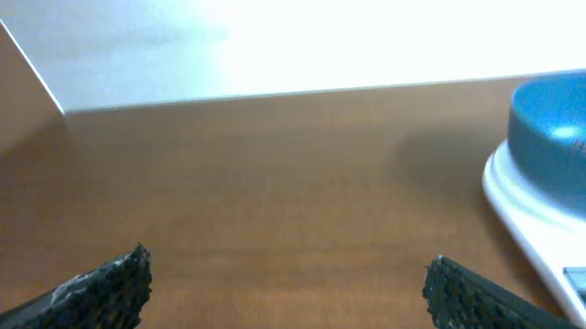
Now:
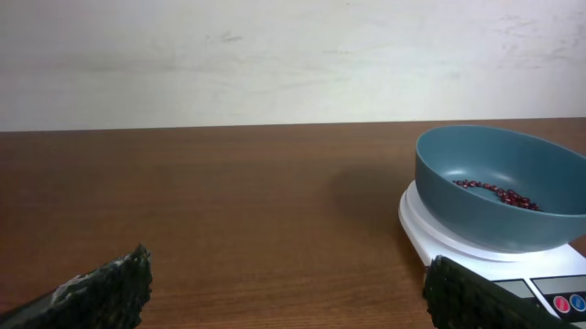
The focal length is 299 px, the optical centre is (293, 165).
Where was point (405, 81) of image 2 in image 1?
[486, 26]
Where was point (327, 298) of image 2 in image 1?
[399, 273]
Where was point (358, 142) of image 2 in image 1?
[427, 101]
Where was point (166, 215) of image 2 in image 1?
[227, 184]
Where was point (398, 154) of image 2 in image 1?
[478, 113]
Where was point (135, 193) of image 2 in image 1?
[197, 163]
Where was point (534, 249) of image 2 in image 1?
out of view
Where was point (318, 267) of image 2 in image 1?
[387, 239]
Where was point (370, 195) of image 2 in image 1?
[444, 160]
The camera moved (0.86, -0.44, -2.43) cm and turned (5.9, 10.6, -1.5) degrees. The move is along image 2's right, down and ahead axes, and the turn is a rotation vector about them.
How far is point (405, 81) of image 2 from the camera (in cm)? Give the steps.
In image 1: (486, 26)
Lens distortion: small
Corrected for the turn = (486, 26) rotated by (-5.9, -10.6, 1.5) degrees = (412, 76)
Shift in x = 412 − 405 = 7 px, too small to triangulate
Depth by eye ≈ 60.4 cm
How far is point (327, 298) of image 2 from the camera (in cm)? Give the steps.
In image 1: (399, 273)
Lens distortion: small
Corrected for the turn = (399, 273) rotated by (-5.9, -10.6, 1.5) degrees = (340, 305)
Shift in x = 340 − 327 = 13 px
Pixels from centre = 340 − 293 = 47 px
Depth = (focal length × move right − pixels from centre × move ahead) / shift = (299 × 0.86 − 47 × (-2.43)) / 13 = (257.14 − (-114.21)) / 13 = 371.35 / 13 = 28.6 cm
